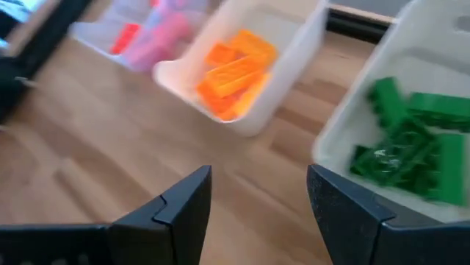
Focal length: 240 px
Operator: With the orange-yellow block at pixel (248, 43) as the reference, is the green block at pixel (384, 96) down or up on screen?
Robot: Down.
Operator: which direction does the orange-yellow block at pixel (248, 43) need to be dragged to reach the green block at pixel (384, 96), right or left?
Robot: Right.
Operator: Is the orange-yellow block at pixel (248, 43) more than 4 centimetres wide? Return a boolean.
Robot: False
